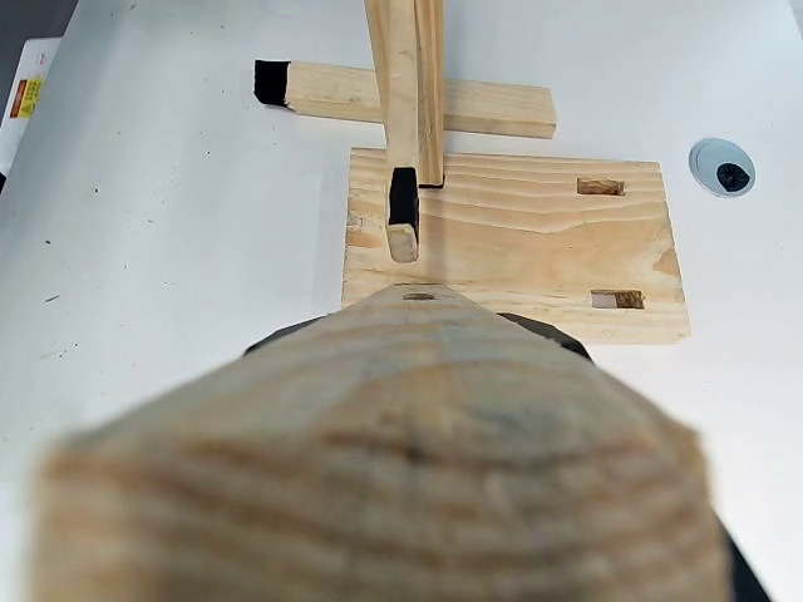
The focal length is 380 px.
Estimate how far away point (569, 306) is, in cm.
24.5
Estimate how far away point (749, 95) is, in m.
0.340
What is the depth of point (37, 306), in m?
0.261
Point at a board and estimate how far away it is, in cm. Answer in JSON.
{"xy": [527, 240], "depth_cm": 24.7}
